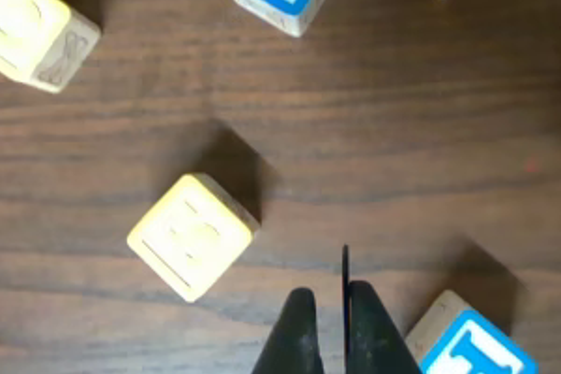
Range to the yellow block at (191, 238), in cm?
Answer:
Depth: 19.3 centimeters.
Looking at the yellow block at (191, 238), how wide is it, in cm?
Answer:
That'd be about 3.0 centimeters.
